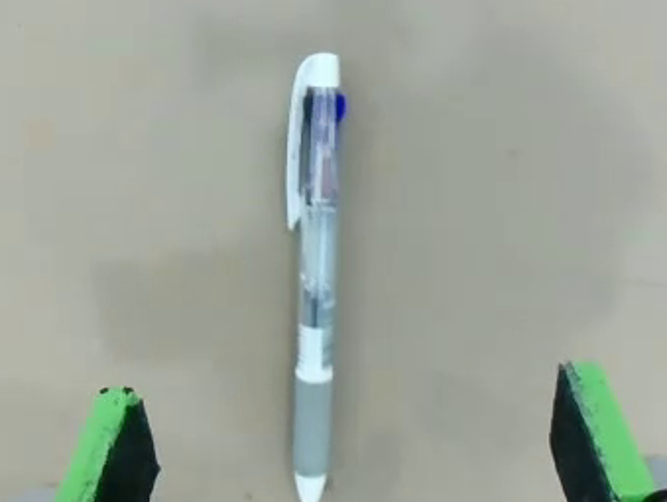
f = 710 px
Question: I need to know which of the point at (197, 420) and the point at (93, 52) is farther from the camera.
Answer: the point at (197, 420)

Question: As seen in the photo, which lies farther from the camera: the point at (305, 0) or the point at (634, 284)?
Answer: the point at (634, 284)

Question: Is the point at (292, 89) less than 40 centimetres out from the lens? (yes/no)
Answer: yes

